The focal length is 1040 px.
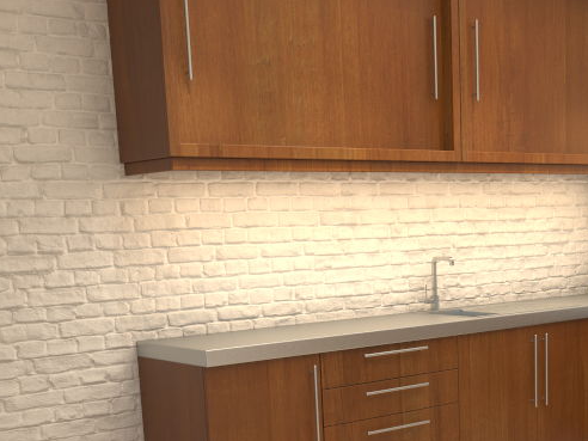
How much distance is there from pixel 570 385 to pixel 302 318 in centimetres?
161

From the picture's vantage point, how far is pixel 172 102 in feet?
14.8

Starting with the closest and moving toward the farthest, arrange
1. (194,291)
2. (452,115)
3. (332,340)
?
(332,340) < (194,291) < (452,115)

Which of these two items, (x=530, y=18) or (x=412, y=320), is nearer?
(x=412, y=320)

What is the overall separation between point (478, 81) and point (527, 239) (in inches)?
50.5

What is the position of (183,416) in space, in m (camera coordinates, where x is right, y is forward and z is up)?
(-0.49, 4.56, -0.85)

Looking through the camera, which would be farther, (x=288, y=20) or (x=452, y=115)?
(x=452, y=115)

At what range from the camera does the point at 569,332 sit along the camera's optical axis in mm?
5742

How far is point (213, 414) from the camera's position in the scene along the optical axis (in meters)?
4.41

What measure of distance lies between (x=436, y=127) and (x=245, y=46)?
3.91 ft

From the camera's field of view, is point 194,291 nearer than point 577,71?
Yes

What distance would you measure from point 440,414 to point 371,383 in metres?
0.49

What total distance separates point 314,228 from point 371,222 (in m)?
0.38

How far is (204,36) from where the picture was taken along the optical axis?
4.66m

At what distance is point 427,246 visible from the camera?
594 centimetres

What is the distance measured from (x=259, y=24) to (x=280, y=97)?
31cm

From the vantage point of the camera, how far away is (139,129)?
4714 millimetres

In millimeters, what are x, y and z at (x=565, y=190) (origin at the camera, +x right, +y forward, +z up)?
(1718, 6626, 198)

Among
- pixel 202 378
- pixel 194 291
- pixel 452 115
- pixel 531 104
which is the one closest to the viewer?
pixel 202 378

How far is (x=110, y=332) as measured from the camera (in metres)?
4.81

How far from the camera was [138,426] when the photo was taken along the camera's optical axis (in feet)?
16.0

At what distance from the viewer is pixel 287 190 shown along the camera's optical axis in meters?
5.40

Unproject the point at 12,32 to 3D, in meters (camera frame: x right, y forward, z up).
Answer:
(-1.13, 4.64, 0.73)
